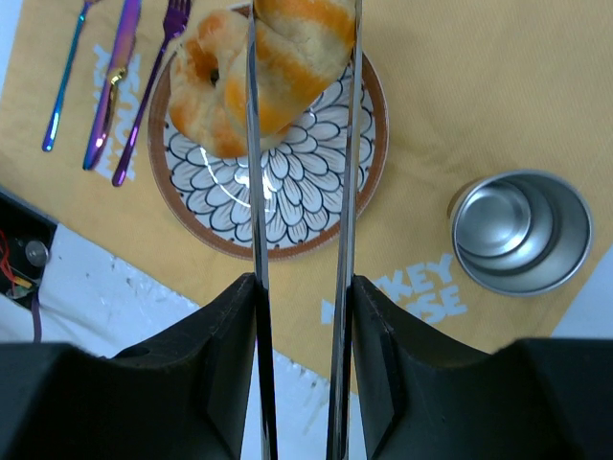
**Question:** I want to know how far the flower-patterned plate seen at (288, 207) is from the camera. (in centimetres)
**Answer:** Somewhere near 33.2 centimetres.

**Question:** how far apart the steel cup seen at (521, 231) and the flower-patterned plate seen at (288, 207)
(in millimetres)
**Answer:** roughly 190 millimetres

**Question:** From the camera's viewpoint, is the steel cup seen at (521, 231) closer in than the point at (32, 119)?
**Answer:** Yes.

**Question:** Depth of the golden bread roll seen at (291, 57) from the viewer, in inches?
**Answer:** Approximately 7.2 inches.

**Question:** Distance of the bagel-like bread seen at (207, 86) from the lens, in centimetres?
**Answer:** I'd estimate 30.8 centimetres.

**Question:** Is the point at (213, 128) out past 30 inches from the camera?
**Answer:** No.

